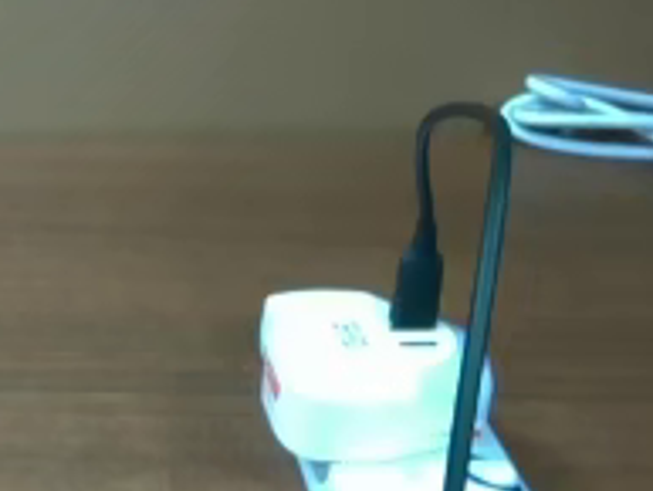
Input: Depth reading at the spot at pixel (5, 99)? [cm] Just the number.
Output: 60.6
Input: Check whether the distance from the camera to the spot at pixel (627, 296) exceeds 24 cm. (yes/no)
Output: Yes
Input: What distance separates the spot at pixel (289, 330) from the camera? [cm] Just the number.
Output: 38.0
